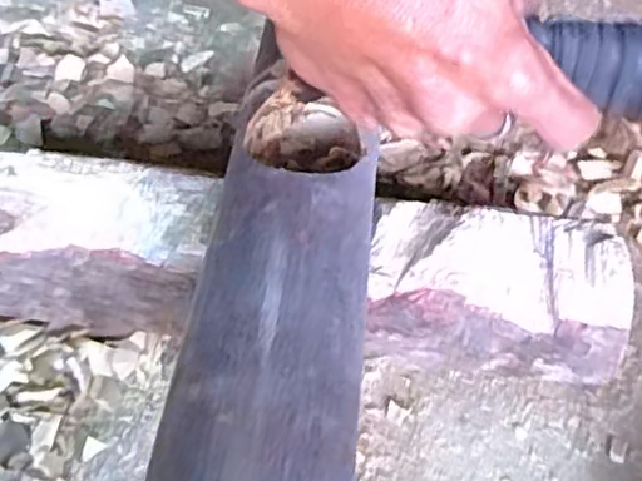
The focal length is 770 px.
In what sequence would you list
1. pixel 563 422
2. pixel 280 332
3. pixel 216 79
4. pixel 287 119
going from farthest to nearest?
pixel 216 79
pixel 563 422
pixel 287 119
pixel 280 332

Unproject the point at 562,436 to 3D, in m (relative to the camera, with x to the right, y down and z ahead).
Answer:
(0.107, 0.086, 0.350)

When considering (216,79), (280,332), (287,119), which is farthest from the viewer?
(216,79)

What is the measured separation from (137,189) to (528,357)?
0.18 metres

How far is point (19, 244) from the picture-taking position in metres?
0.31

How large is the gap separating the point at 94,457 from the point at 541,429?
0.635ft

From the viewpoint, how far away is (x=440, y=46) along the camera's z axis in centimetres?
22.9

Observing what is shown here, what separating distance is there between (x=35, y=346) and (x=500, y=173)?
24.3cm

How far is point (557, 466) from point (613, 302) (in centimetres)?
7.9

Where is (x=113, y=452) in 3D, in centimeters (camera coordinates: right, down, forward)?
(-8.8, 8.9, 33.5)

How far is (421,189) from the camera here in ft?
1.32

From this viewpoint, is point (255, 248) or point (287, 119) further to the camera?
point (287, 119)

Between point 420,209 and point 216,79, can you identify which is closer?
point 420,209

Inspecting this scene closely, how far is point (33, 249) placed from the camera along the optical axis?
1.017 feet

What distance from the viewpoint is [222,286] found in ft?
0.84

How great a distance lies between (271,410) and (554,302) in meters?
0.15

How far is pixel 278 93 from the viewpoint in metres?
0.31

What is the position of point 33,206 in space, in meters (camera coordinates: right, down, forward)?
(-0.120, -0.015, 0.322)

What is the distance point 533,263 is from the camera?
0.33 metres

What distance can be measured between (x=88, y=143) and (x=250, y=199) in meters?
0.17

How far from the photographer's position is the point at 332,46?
9.63 inches

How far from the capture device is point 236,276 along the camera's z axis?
0.26 meters
